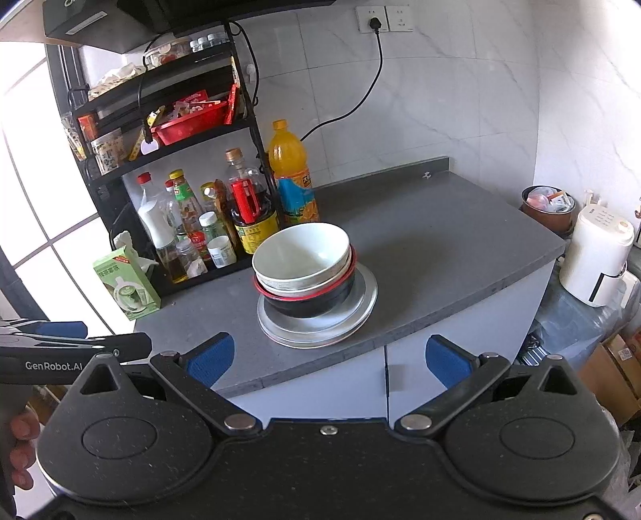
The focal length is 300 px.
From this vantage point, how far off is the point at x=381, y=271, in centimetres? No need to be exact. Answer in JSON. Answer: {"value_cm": 59}
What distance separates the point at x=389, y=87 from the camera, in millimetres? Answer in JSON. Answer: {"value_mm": 748}
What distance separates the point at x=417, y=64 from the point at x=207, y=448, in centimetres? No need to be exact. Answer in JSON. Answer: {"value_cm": 98}
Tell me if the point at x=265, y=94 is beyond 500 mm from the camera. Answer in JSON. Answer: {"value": true}
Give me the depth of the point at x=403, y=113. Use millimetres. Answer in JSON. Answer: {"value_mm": 803}
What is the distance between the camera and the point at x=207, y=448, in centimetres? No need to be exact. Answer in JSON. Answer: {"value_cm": 5}
